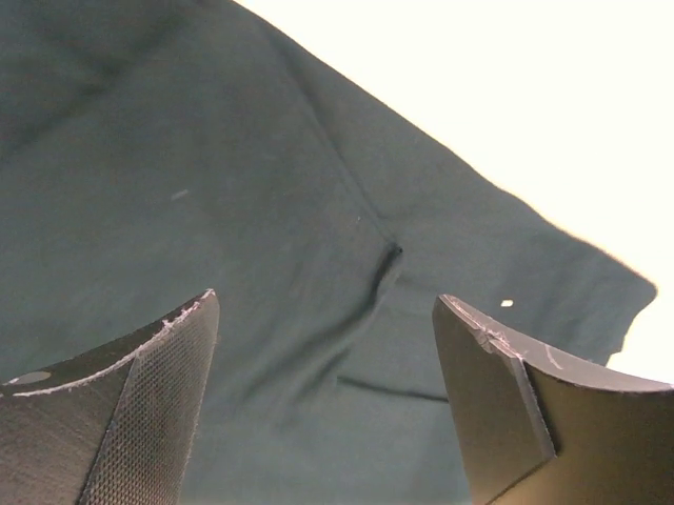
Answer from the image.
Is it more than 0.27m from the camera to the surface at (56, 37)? no
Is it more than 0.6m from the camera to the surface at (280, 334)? no
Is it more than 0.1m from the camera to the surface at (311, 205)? yes
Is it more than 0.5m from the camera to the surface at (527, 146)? no
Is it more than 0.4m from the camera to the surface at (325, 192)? no
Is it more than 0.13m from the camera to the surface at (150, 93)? yes
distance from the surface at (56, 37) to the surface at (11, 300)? ~0.119m
